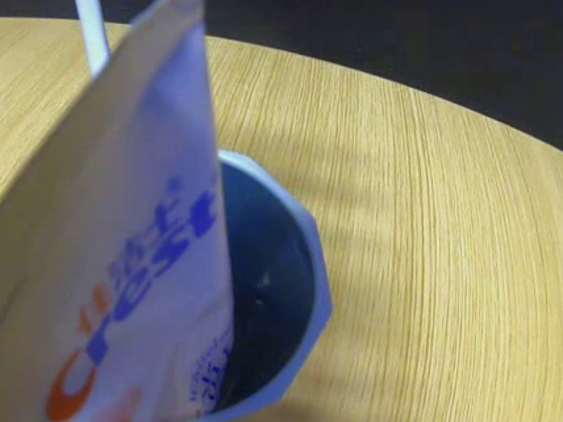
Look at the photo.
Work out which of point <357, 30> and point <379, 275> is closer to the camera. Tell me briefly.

Point <379, 275>.

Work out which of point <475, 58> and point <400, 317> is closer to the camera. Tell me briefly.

Point <400, 317>.

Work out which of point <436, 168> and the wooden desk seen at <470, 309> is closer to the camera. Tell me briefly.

The wooden desk seen at <470, 309>.

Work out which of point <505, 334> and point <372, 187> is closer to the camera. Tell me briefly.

Point <505, 334>.

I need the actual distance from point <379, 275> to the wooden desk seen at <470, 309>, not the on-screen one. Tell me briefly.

About 6.6 centimeters apart.

